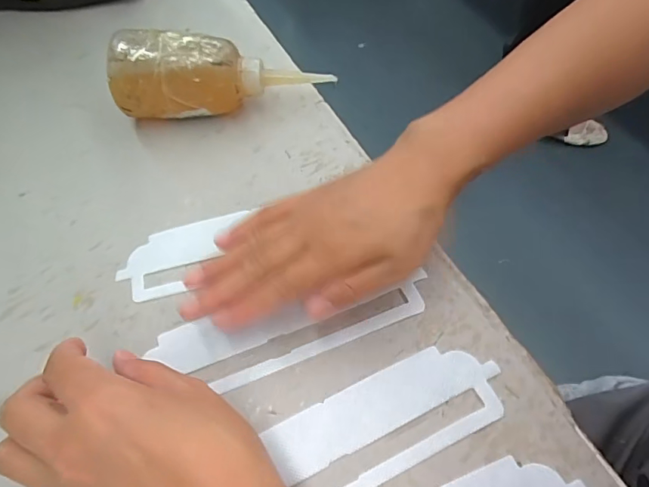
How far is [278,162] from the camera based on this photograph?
367 mm

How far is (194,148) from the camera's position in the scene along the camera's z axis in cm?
37.4

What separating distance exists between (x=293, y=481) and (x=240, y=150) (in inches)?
9.58

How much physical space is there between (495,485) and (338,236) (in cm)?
15.6

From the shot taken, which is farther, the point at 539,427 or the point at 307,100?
the point at 307,100

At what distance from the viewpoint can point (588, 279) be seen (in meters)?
1.202

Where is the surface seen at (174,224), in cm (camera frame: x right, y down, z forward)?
(-11.1, -1.4, 34.3)

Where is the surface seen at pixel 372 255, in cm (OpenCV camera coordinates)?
(2.7, 0.7, 26.1)

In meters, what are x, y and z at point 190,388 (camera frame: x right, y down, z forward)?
(-0.063, 0.068, 0.221)

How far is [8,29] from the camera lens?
1.543ft

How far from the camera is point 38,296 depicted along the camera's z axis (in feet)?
1.054

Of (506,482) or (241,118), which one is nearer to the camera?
(506,482)

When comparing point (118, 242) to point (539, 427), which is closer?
point (539, 427)

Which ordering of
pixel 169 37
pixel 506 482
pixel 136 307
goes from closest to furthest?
1. pixel 506 482
2. pixel 136 307
3. pixel 169 37

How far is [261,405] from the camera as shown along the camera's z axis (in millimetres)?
274

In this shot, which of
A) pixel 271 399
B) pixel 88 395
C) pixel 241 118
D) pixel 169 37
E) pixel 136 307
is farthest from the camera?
pixel 241 118

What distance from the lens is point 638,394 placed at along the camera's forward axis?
41.4 cm

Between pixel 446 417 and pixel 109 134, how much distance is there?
0.331m

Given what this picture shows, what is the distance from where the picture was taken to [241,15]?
1.503 ft

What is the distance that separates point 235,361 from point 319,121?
0.669 ft

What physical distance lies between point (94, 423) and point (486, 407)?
199mm

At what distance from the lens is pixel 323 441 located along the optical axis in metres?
0.262

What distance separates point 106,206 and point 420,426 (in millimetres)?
273
